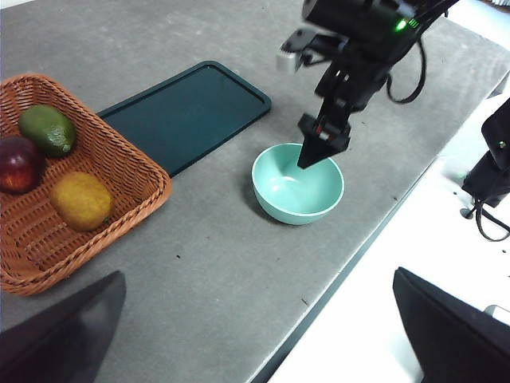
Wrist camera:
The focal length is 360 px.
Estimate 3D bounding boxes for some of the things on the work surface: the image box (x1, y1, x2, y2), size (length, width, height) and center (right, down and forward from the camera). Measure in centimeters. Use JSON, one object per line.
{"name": "mint green bowl", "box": [252, 143, 344, 225], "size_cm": [11.8, 10.2, 5.3], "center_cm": [5.1, -0.1, 48.2]}

